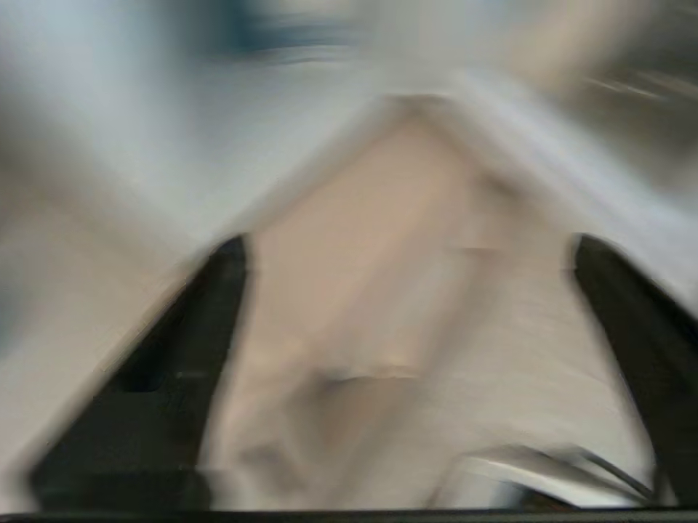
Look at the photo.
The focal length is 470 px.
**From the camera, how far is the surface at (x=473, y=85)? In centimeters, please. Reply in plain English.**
About 51.0 centimetres from the camera.

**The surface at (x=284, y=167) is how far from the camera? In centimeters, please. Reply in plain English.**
46.8 centimetres, roughly.

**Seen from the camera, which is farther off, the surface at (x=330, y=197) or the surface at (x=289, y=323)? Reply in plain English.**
the surface at (x=330, y=197)

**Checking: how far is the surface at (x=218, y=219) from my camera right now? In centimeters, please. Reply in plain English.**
The camera is 43.3 centimetres from the surface at (x=218, y=219).

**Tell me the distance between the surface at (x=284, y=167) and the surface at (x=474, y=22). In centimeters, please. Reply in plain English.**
About 24.4 centimetres, straight-line.

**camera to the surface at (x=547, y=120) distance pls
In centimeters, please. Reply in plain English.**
Looks like 46.7 centimetres.

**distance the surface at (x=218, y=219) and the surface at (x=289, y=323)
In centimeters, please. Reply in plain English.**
I'd say 11.4 centimetres.

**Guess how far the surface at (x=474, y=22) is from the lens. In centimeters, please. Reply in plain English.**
The camera is 47.7 centimetres from the surface at (x=474, y=22).

